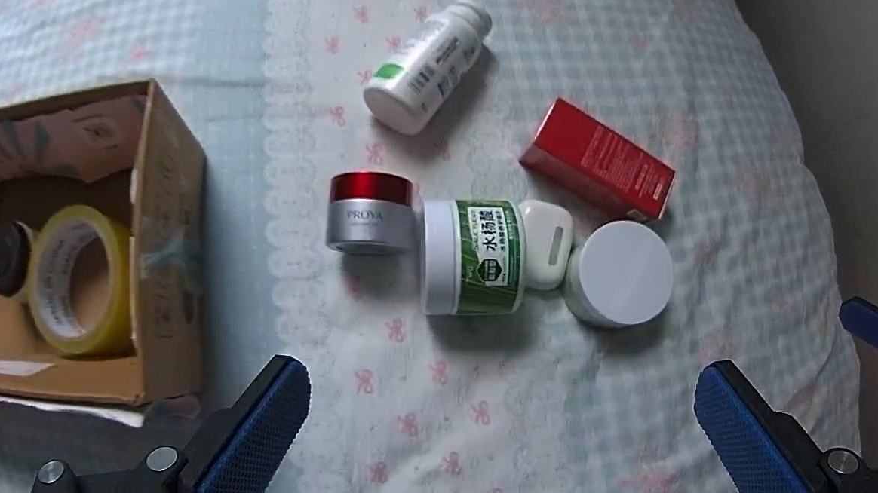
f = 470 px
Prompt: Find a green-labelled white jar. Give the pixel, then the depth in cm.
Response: <477, 256>, 24.1 centimetres

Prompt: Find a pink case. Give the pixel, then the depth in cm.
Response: This photo doesn't show any pink case.

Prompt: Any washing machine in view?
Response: no

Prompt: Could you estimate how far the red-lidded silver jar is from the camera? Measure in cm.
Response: 24.7 centimetres

